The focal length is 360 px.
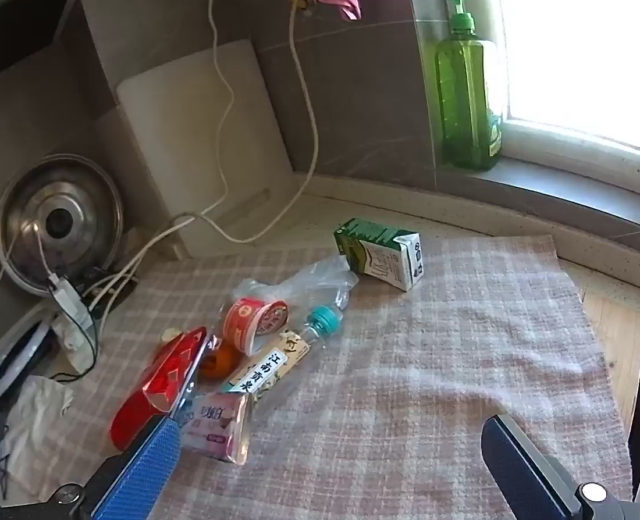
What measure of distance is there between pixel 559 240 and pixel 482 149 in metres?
0.178

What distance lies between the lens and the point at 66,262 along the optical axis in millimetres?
620

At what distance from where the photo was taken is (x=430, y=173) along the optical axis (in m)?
0.544

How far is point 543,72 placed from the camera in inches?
16.88

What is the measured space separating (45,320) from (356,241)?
0.566m

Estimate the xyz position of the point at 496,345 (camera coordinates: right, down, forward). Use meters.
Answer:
(0.177, 0.081, 0.320)

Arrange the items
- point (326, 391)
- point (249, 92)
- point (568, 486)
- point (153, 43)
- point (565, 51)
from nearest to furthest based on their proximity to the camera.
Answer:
1. point (568, 486)
2. point (326, 391)
3. point (565, 51)
4. point (153, 43)
5. point (249, 92)

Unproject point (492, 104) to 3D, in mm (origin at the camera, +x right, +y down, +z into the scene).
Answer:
(258, -248, 471)

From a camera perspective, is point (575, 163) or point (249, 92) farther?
point (249, 92)

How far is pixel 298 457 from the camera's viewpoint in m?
0.271

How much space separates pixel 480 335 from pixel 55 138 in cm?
84.7

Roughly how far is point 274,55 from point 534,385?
662mm

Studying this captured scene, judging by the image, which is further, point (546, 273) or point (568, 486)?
point (546, 273)

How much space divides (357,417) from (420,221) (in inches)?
14.80

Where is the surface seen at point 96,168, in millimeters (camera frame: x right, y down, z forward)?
(-486, -217, 660)

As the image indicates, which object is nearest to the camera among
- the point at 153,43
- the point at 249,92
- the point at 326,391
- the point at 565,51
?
the point at 326,391

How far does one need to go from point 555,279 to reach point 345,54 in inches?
17.76

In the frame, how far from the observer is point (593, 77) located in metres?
0.373

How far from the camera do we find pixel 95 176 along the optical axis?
65.7 centimetres

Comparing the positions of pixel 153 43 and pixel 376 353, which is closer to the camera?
pixel 376 353

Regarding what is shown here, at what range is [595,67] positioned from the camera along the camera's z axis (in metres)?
0.360

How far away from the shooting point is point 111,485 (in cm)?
6.0

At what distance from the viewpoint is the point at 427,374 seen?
1.032 feet
